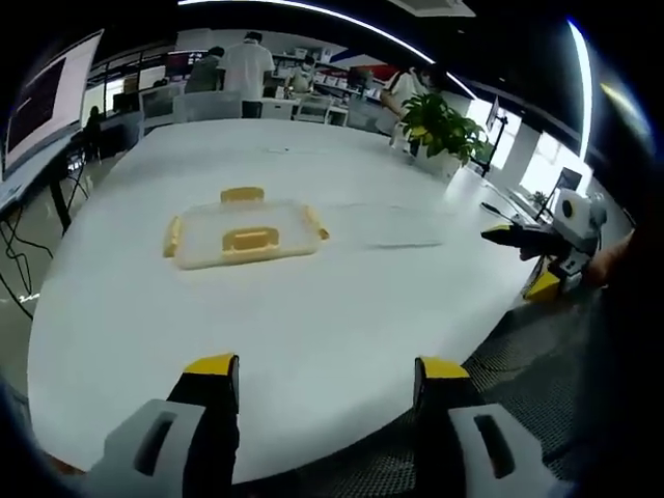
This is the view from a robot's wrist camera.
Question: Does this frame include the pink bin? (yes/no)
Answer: no

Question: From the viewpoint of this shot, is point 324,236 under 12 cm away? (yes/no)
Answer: no

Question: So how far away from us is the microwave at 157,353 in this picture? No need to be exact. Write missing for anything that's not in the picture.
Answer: missing

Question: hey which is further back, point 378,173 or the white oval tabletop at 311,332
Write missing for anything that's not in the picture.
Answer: point 378,173

